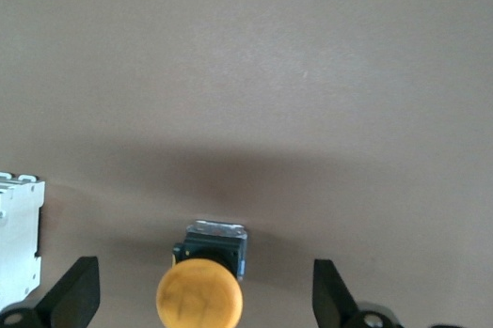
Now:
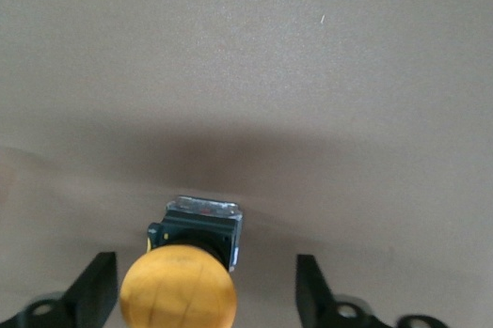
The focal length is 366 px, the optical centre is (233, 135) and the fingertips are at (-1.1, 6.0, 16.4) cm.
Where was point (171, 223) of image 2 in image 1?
[191, 242]
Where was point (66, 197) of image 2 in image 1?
[104, 223]
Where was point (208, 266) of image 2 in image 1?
[221, 274]
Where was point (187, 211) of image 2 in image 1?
[203, 233]
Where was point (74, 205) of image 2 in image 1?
[111, 229]
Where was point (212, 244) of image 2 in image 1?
[223, 258]
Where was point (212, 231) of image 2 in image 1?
[223, 248]
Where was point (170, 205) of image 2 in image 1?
[189, 228]
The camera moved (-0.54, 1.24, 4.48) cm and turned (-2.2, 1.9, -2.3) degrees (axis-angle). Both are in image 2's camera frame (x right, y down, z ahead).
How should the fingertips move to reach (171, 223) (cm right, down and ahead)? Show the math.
Match in image 1: (191, 242)
Lens distortion: small
With the camera's turn undone = (191, 242) rotated by (2.2, -1.9, 2.3) degrees = (175, 225)
Disparity in x = 175 - 171 = 4 px, too small to triangulate
Depth by eye ~ 15.9 cm
Right of the camera = (x - centre x) * depth / focal length = (171 - 233) * 15.9 / 366 = -2.7 cm
Down from the camera = (y - centre y) * depth / focal length = (223 - 135) * 15.9 / 366 = 3.8 cm
From the fingertips = (right, down, depth) - fingertips = (-2.7, 3.8, 15.9) - (-1.1, 6.0, 16.4) = (-1.6, -2.2, -0.5) cm
Is that point where the fingertips would close? no
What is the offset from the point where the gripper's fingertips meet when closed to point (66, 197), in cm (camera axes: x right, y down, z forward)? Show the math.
Match in image 1: (104, 223)
Lens distortion: small
With the camera's turn undone = (104, 223) rotated by (2.2, -1.9, 2.3) degrees = (88, 204)
Disparity in x = 88 - 66 = 22 px
Pixels from centre = 88 - 233 = -145 px
Depth = (focal length * move right - pixels from centre * move ahead) / disparity = (366 * (-0.54) - (-145) * 4.48) / 22 = (-197.64 - (-649.6)) / 22 = 451.96 / 22 = 20.5 cm
Right of the camera = (x - centre x) * depth / focal length = (66 - 233) * 20.5 / 366 = -9.4 cm
Down from the camera = (y - centre y) * depth / focal length = (197 - 135) * 20.5 / 366 = 3.5 cm
From the fingertips = (right, down, depth) - fingertips = (-9.4, 3.5, 20.5) - (-1.1, 6.0, 16.4) = (-8.3, -2.5, 4.1) cm
Is that point where the fingertips would close? no
